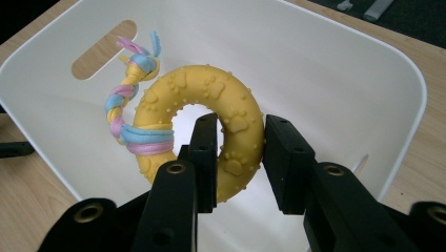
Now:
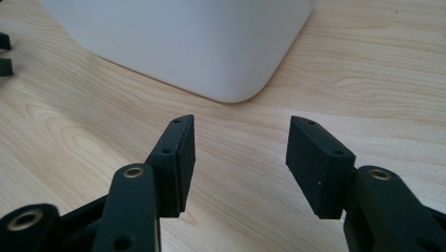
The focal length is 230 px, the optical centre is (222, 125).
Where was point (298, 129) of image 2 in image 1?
on the gripper
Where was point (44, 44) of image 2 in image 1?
hidden
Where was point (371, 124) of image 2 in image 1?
out of view
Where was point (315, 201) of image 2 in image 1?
on the gripper
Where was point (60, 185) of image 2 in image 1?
out of view
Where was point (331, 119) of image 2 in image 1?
out of view
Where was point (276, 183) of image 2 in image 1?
out of view
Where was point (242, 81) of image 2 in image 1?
out of view
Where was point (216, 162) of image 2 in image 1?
out of view
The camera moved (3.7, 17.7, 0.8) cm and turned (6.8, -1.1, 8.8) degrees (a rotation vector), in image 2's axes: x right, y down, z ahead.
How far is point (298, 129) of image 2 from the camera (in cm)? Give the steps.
Same point in image 1: it moves with the camera, so can't triangulate
Estimated depth ≈ 9.4 cm
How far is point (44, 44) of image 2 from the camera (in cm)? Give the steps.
Same point in image 1: hidden, so can't triangulate
Estimated depth ≈ 32.5 cm
